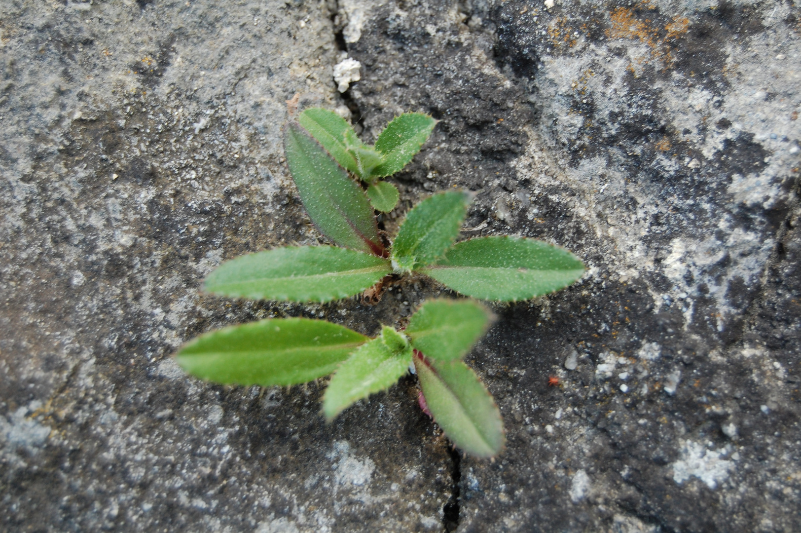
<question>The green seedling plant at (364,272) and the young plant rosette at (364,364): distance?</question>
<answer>17 mm</answer>
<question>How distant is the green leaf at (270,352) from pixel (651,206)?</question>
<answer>66 mm</answer>
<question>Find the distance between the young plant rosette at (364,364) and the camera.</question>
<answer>96 mm</answer>
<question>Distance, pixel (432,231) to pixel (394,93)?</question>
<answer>33 mm</answer>
